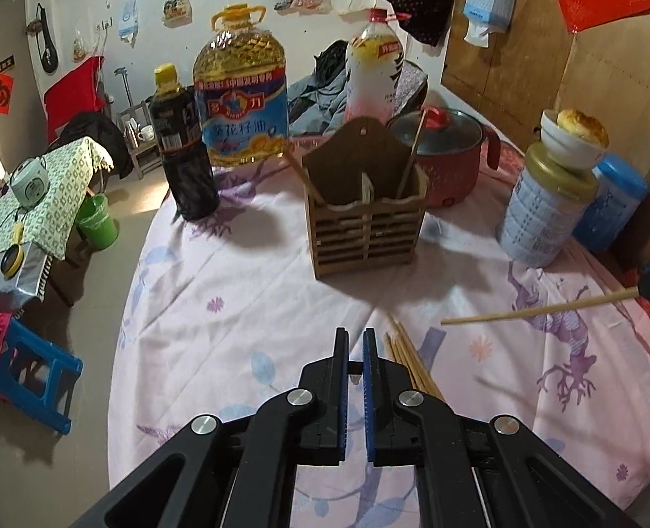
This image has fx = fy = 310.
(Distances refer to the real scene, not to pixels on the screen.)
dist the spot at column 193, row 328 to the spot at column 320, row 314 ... 16.8 cm.
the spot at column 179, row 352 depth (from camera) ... 34.6 cm.
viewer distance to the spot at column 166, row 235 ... 47.2 cm.
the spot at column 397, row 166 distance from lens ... 36.9 cm.
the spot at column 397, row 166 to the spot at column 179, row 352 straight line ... 36.3 cm.
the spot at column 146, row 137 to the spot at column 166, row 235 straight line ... 192.8 cm.
